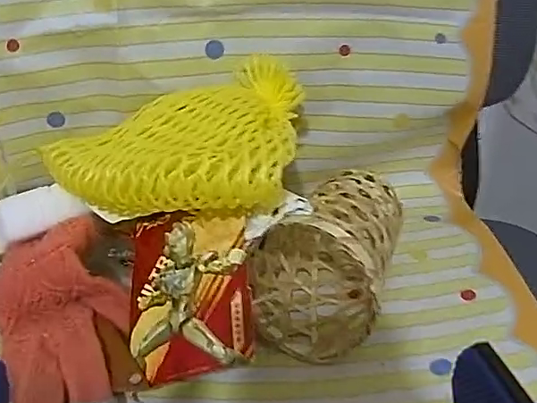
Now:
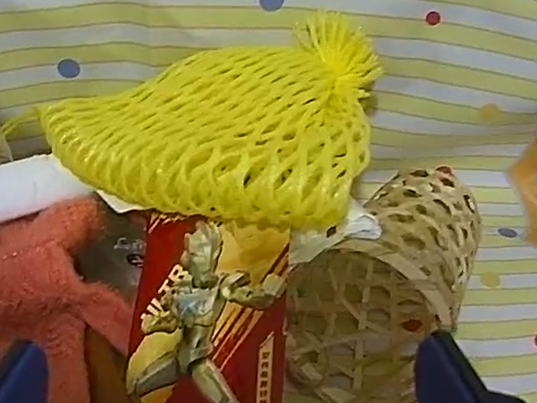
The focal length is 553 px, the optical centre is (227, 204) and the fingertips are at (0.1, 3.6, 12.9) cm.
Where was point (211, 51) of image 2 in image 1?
[171, 94]
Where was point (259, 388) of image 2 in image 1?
[234, 329]
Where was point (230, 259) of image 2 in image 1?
[202, 244]
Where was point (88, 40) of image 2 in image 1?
[72, 95]
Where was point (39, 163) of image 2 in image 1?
[43, 192]
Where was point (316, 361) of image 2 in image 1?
[279, 324]
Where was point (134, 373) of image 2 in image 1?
[137, 341]
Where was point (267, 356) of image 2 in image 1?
[238, 306]
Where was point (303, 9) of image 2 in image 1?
[240, 55]
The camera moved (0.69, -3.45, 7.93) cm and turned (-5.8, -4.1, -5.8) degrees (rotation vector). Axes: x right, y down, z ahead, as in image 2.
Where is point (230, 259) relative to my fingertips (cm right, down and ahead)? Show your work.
Same point in image 1: (202, 244)
Lens distortion: small
With the camera's turn undone = (202, 244) rotated by (5.8, 4.1, 5.8) degrees = (240, 187)
Disparity in y = 187 - 259 = -72 px
Pixels from centre = 187 - 204 = -17 px
Depth = (focal length * move down - pixels from centre * move ahead) / disparity = (553 * (-3.45) - (-17) * 7.93) / (-72) = (-1907.85 - (-134.81)) / (-72) = -1773.04 / (-72) = 24.6 cm
Right of the camera = (x - centre x) * depth / focal length = (230 - 227) * 24.6 / 553 = 0.1 cm
Down from the camera = (y - centre y) * depth / focal length = (259 - 204) * 24.6 / 553 = 2.4 cm
Offset = (right, down, depth) - fingertips = (0.1, 2.4, 24.6) - (0.1, 3.6, 12.9) = (0.0, -1.2, 11.7) cm
Between the fingers? no
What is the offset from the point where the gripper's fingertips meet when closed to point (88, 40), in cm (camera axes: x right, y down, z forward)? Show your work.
Same point in image 1: (72, 95)
Lens distortion: noticeable, but triangulation still works here
With the camera's turn undone = (72, 95) rotated by (5.8, 4.1, 5.8) degrees = (125, 24)
Disparity in x = 125 - 88 = 37 px
Pixels from centre = 125 - 227 = -102 px
Depth = (focal length * move right - pixels from centre * move ahead) / disparity = (553 * 0.69 - (-102) * 7.93) / 37 = (381.57 - (-808.86)) / 37 = 1190.43 / 37 = 32.2 cm
Right of the camera ~ -8.5 cm
Down from the camera ~ -10.1 cm
Offset = (right, down, depth) - fingertips = (-8.5, -10.1, 32.2) - (0.1, 3.6, 12.9) = (-8.6, -13.7, 19.3) cm
Between the fingers? no
